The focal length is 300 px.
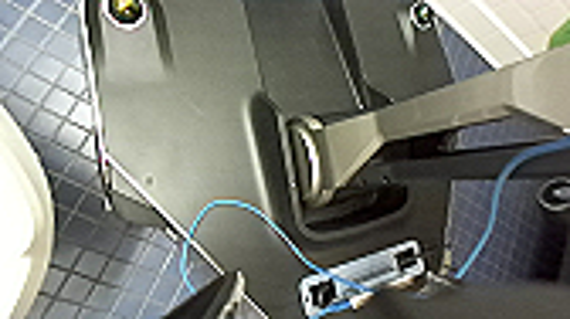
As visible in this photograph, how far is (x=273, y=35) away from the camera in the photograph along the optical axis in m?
0.533

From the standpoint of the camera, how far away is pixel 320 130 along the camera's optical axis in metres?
0.368

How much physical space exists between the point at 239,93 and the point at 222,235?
0.204m

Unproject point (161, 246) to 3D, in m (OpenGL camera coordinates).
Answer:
(-0.263, -0.171, -0.665)

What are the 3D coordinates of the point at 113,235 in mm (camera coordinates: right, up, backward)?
(-350, -142, -633)

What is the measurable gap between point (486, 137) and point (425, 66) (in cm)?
71.4

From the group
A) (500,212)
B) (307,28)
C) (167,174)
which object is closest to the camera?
(167,174)

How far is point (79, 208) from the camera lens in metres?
0.614

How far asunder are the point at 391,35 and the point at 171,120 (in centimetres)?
44.5

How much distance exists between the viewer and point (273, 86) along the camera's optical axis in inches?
19.92

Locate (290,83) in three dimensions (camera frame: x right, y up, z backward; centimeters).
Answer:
(1.6, 14.5, -51.8)

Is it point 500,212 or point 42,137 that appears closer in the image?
point 42,137

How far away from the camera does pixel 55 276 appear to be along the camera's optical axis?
58.7 centimetres

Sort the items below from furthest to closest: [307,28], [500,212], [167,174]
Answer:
[500,212] → [307,28] → [167,174]

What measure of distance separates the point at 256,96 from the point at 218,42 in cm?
10.2

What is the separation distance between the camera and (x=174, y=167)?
0.393 meters

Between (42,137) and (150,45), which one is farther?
(42,137)

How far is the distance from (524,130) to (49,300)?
160.6cm

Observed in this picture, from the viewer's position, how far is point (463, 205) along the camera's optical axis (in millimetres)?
1042

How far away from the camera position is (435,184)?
1.764 ft

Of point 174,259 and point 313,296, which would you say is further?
point 174,259

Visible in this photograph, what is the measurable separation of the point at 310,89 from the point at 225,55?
0.158 metres

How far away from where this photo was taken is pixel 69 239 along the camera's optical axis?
60.2cm
